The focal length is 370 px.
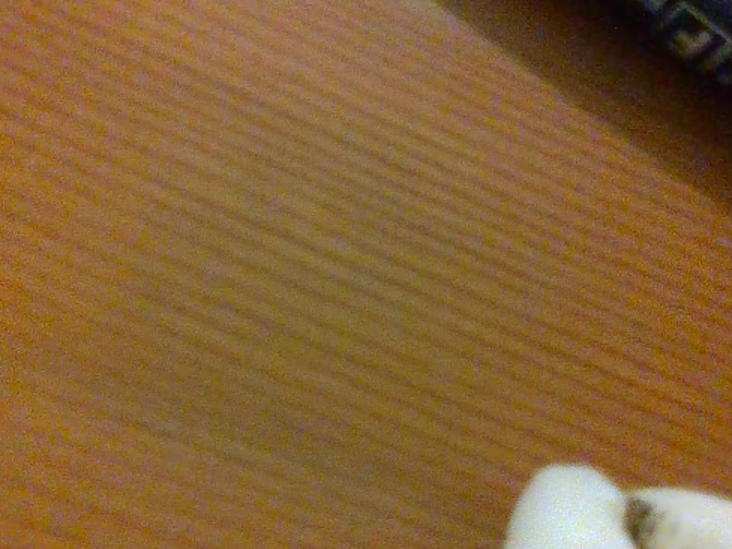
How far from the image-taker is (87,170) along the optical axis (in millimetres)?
70

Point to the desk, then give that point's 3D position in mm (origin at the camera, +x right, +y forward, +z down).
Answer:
(228, 318), at (-27, 71, 9)

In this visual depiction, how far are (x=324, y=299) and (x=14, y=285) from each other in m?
0.060

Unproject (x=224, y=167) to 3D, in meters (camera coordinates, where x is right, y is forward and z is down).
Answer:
(-0.030, 0.076, -0.022)

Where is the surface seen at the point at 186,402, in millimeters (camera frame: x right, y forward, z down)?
(-34, 66, 25)

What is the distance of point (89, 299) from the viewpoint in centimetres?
6.5

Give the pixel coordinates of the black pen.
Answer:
[690, 17]

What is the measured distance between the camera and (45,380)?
61 mm

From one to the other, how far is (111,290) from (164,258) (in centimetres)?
1.2

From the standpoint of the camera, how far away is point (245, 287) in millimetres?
72

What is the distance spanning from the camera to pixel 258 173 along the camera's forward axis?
3.06 inches

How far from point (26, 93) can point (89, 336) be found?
0.173ft

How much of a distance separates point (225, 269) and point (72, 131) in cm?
4.3

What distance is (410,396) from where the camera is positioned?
75 mm

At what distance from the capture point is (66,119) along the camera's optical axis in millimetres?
71

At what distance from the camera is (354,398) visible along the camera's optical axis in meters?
0.073
